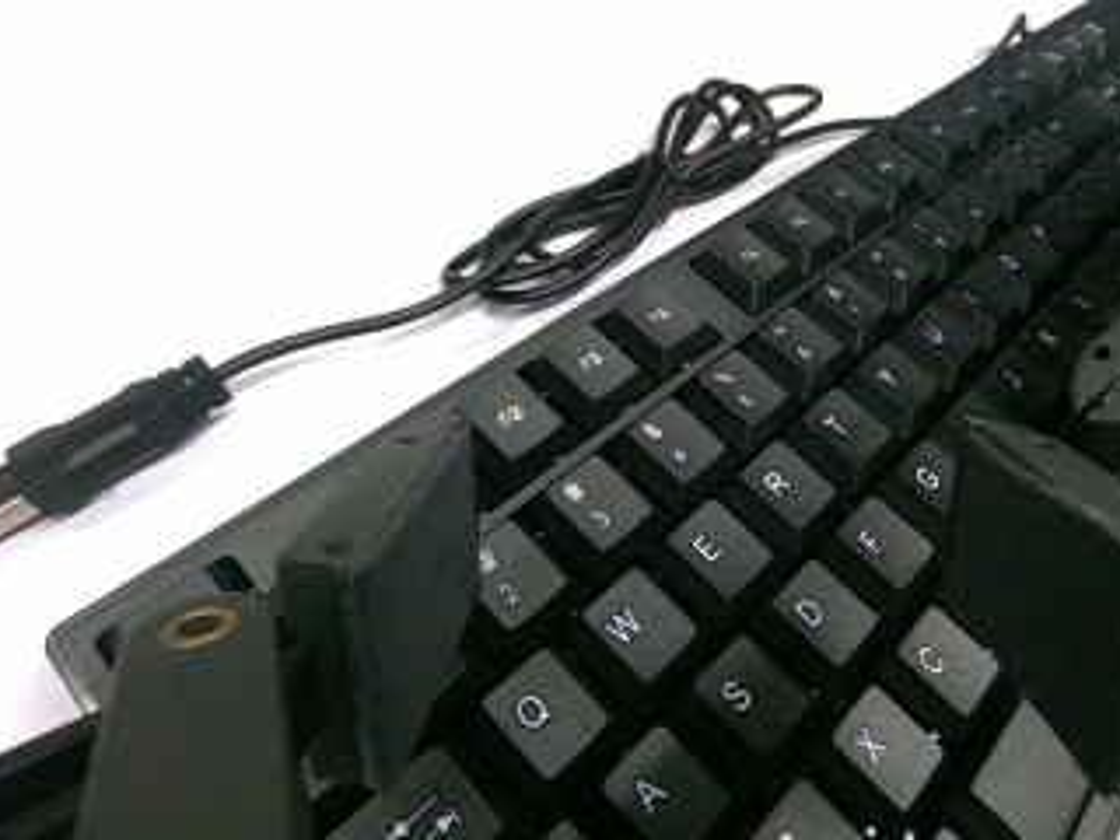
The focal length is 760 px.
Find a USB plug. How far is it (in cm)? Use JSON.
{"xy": [78, 456], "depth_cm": 12.7}
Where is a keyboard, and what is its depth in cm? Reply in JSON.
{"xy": [726, 680], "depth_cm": 11.4}
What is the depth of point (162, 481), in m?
0.137
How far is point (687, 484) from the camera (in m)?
0.131
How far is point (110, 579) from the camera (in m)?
0.126
